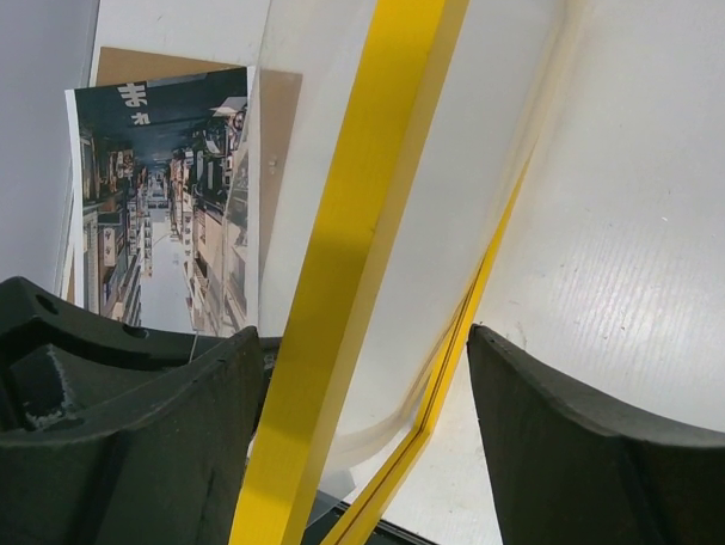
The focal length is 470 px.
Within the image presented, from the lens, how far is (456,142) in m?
0.451

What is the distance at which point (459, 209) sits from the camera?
454 mm

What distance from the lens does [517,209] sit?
435 millimetres

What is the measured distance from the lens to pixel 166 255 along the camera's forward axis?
583 mm

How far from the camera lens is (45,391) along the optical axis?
0.111 m

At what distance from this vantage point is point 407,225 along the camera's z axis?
47.3cm

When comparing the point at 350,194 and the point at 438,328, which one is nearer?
the point at 350,194

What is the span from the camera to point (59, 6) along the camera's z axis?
62.8cm

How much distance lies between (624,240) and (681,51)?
0.526 feet

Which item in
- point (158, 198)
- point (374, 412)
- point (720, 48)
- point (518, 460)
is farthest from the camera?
point (158, 198)

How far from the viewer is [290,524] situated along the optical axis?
0.152 metres

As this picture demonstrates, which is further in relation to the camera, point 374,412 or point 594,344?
point 374,412

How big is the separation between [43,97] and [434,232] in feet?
1.875

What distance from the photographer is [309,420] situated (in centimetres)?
14.4

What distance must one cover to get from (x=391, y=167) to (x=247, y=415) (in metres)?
0.080

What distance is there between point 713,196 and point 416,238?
0.255m

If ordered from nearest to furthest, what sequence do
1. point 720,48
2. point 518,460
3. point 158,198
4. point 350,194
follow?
point 518,460
point 350,194
point 720,48
point 158,198

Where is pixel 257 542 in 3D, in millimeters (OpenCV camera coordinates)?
(-35, 89, 152)

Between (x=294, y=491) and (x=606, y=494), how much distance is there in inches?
4.34

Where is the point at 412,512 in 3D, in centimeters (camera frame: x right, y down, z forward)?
(5.4, 25.5, 48.9)

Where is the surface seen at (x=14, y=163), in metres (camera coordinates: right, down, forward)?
(-0.468, -0.147, 0.630)

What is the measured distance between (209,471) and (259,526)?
0.066m

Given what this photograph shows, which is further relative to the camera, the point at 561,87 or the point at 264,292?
the point at 264,292
